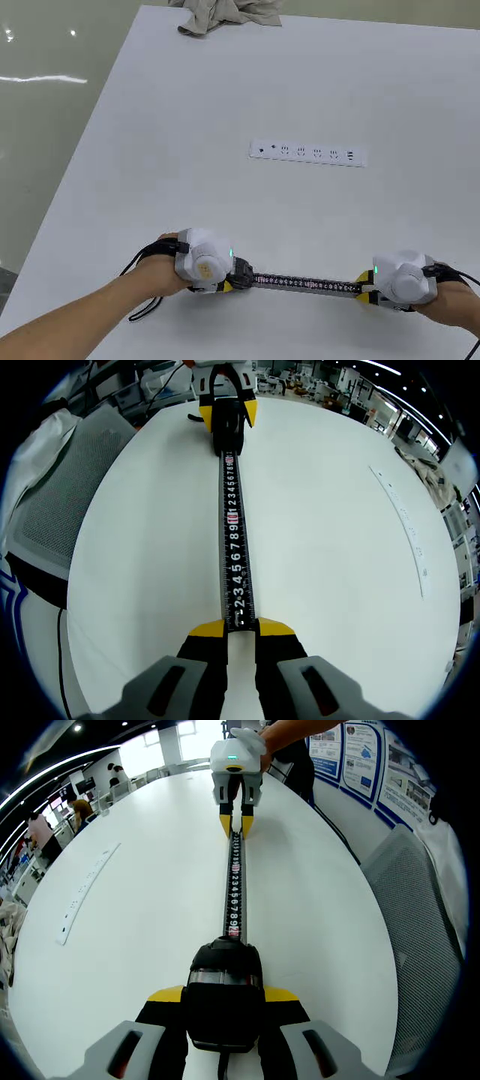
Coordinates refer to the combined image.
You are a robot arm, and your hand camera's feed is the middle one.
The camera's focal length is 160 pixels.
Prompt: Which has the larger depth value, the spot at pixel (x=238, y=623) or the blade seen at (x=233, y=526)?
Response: the blade seen at (x=233, y=526)

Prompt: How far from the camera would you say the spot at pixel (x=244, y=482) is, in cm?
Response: 19.2 centimetres

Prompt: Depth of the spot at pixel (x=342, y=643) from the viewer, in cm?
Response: 11.7 centimetres

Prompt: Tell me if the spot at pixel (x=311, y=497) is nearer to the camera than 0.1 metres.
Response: no

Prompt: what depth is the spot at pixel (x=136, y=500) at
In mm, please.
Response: 181 millimetres

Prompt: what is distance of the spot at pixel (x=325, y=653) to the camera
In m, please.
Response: 0.114 metres

